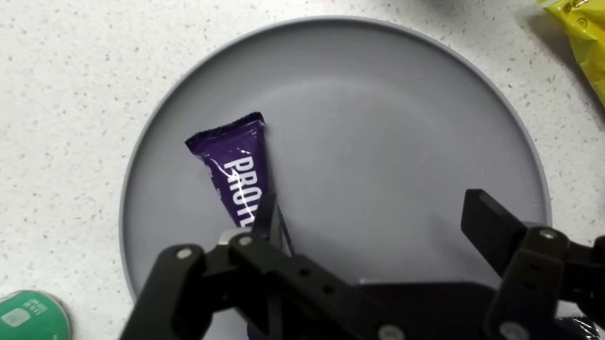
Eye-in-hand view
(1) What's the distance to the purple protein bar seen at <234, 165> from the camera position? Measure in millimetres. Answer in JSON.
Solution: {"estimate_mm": 204}
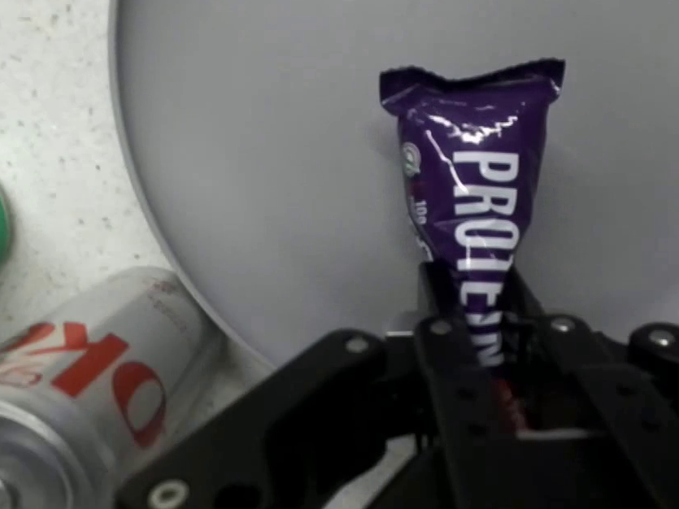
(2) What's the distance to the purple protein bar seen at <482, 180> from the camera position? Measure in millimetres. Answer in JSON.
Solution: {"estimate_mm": 148}
